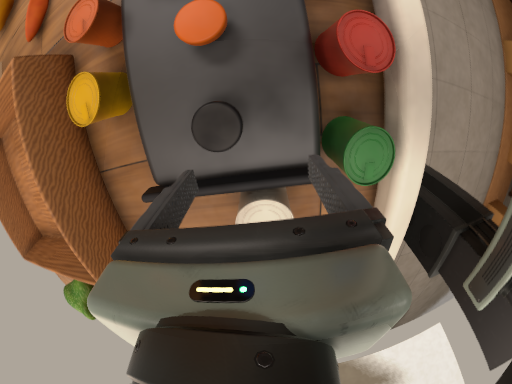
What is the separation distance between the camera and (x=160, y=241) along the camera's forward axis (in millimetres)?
72

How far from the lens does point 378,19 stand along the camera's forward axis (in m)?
0.12

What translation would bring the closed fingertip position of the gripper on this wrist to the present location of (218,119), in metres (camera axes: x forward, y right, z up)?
(0.015, -0.036, 0.061)

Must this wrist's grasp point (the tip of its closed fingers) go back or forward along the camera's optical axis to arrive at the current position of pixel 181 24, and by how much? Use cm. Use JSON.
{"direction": "back", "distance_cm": 4.0}

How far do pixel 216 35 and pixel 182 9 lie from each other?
5.6 cm

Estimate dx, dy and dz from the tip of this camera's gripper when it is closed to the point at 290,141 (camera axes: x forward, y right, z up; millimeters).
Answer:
(59, 50, 47)

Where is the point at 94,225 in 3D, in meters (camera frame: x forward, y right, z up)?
(0.281, -0.312, -0.065)

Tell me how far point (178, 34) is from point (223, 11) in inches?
2.15

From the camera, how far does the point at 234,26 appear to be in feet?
0.57

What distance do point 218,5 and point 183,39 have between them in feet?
0.18

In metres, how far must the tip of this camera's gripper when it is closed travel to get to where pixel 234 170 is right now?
0.08

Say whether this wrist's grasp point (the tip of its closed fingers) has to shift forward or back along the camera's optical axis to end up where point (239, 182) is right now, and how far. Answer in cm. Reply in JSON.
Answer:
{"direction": "forward", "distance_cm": 6.0}

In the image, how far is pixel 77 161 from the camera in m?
0.25

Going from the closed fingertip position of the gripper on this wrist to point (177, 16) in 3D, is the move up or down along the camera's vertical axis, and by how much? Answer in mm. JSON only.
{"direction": "up", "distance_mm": 175}

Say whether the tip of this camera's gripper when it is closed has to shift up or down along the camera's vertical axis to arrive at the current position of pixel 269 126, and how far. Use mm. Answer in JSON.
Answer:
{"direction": "up", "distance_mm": 64}

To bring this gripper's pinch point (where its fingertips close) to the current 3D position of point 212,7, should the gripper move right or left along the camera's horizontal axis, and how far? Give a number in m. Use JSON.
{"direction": "left", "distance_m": 0.041}

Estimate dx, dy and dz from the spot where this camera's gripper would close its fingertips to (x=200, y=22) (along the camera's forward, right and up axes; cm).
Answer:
(-3.9, -5.4, 16.2)

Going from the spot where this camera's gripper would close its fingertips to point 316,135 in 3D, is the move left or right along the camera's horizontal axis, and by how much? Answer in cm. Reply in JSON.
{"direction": "right", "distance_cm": 8.5}

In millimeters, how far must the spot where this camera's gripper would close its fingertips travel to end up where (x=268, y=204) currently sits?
69

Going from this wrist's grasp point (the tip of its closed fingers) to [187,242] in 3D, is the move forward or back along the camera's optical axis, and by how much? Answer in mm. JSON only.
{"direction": "back", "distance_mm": 114}
